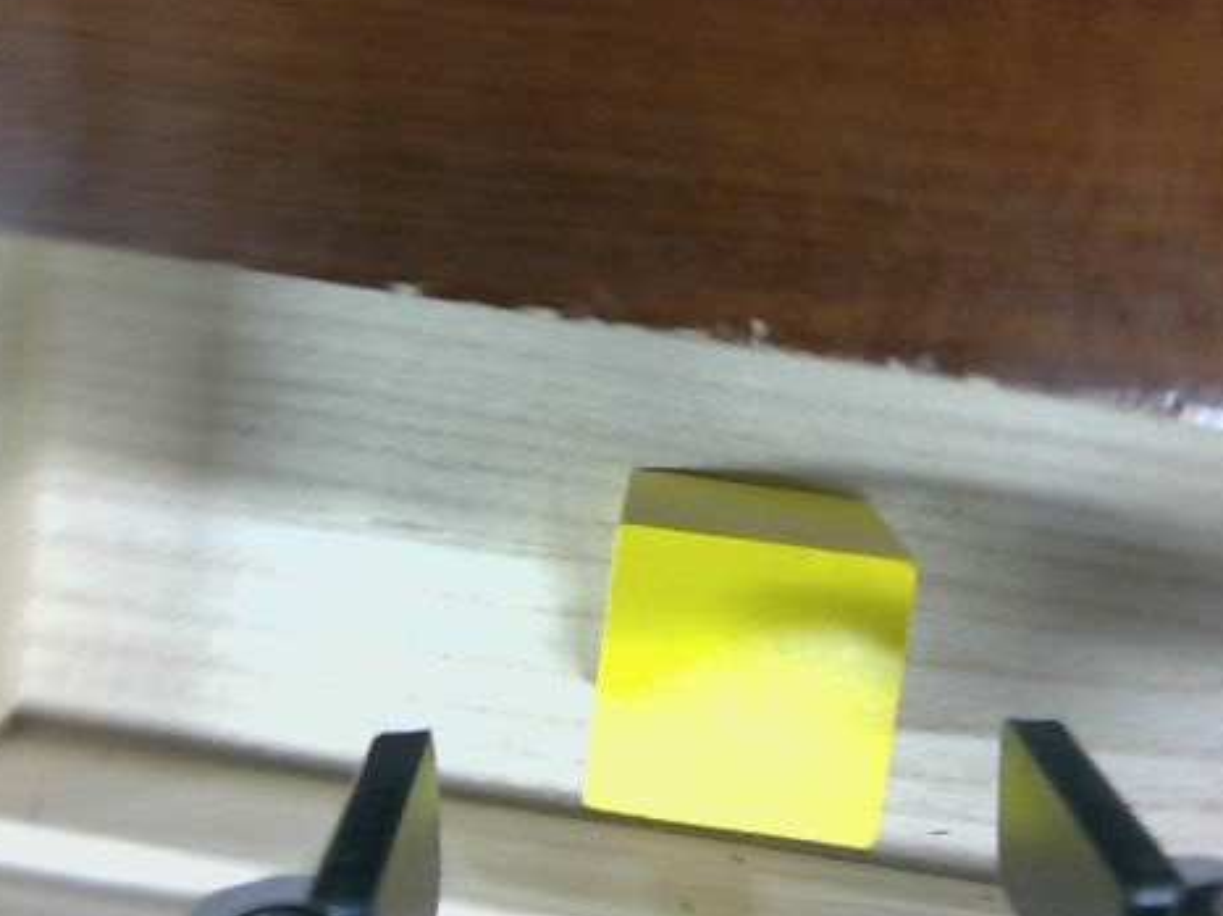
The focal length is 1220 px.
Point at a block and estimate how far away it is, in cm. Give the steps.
Position in the image: (759, 604)
Edges: (605, 637), (901, 679)
Size in pixels = sqrt((901 - 605)**2 + (679 - 637)**2) = 299 px
True size ~ 4.8 cm
Depth = focal length * true size / size in pixels = 1220 * 4.8 / 299 = 19.6 cm
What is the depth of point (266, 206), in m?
0.158
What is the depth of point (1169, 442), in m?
0.241
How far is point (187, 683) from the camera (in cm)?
25.5
